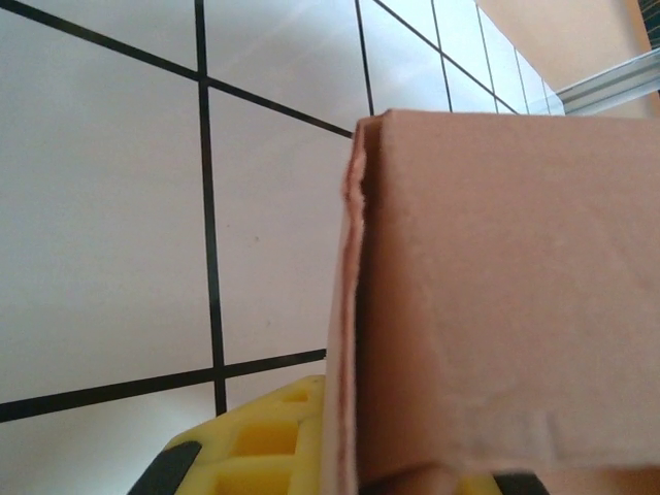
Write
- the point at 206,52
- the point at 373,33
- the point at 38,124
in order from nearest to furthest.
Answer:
the point at 38,124 < the point at 206,52 < the point at 373,33

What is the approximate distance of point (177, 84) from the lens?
0.135m

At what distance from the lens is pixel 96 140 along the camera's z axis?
11.3 cm

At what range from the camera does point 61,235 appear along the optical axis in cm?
10.2

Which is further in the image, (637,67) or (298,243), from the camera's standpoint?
(637,67)

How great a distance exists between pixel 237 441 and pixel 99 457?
56 millimetres

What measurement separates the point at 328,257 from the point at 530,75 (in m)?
0.457

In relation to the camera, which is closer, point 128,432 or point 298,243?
point 128,432

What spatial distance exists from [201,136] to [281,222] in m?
0.042

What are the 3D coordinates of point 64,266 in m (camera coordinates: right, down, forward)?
(-0.066, 0.004, 0.101)

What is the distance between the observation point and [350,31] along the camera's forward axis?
8.58 inches

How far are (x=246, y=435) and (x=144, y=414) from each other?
0.175ft

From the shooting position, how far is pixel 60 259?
101 mm

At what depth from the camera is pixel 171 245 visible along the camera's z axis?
123 mm

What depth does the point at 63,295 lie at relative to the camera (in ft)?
0.328

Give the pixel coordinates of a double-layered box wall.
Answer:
(495, 289)

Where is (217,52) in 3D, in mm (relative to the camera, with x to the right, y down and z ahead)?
(-41, -73, 150)

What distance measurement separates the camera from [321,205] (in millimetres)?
174
